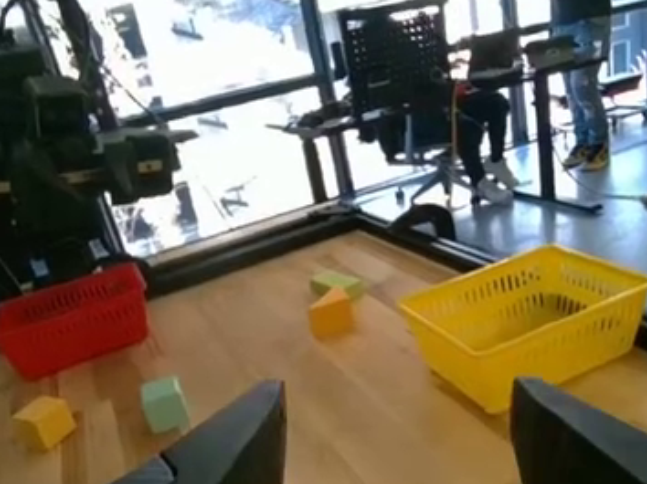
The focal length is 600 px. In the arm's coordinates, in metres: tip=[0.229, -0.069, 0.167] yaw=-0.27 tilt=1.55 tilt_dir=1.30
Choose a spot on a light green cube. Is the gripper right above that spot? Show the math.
Light green cube: pixel (165, 408)
Going straight down, the gripper lands: below the picture
Error right in the picture: about -0.186 m
Error up in the picture: about 0.299 m
Picture right, in the arm's axes = (cos(yaw), sin(yaw)) = (cos(-0.27), sin(-0.27)) = (0.964, -0.267)
Picture up, in the arm's axes = (-sin(yaw), cos(yaw)) = (0.267, 0.964)
Move = error right * picture right + error up * picture up = -0.186 * (0.964, -0.267) + 0.299 * (0.267, 0.964) = (-0.099, 0.338) m
Goal = tip + move = (0.229, -0.069) + (-0.099, 0.338) = (0.130, 0.269) m
Distance to move = sqrt((-0.099)^2 + 0.338^2) = 0.352 m
Lined up (within 0.02 m)? 0.352 >= 0.02, so no
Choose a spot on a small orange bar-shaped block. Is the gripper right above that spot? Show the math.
Small orange bar-shaped block: pixel (42, 419)
Going straight down, the gripper lands: below the picture
Error right in the picture: about -0.288 m
Error up in the picture: about 0.307 m
Picture right, in the arm's axes = (cos(yaw), sin(yaw)) = (cos(-0.27), sin(-0.27)) = (0.964, -0.267)
Picture up, in the arm's axes = (-sin(yaw), cos(yaw)) = (0.267, 0.964)
Move = error right * picture right + error up * picture up = -0.288 * (0.964, -0.267) + 0.307 * (0.267, 0.964) = (-0.196, 0.373) m
Goal = tip + move = (0.229, -0.069) + (-0.196, 0.373) = (0.033, 0.304) m
Distance to move = sqrt((-0.196)^2 + 0.373^2) = 0.421 m
Lined up (within 0.02 m)? 0.421 >= 0.02, so no
